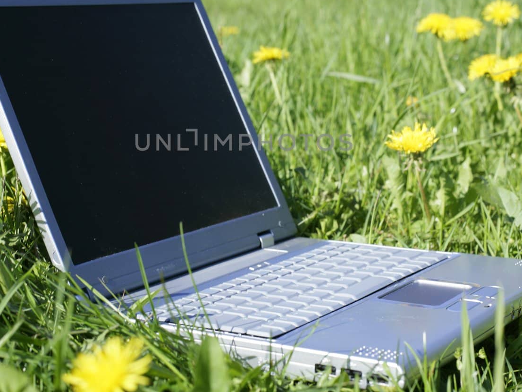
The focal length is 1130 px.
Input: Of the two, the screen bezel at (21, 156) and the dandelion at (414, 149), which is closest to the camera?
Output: The screen bezel.
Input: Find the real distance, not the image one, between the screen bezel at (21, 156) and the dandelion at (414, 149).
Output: Approx. 37.5 centimetres.
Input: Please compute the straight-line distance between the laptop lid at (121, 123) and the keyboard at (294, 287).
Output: Approx. 21.1 centimetres.
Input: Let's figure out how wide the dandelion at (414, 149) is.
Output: Approx. 4.8 centimetres.
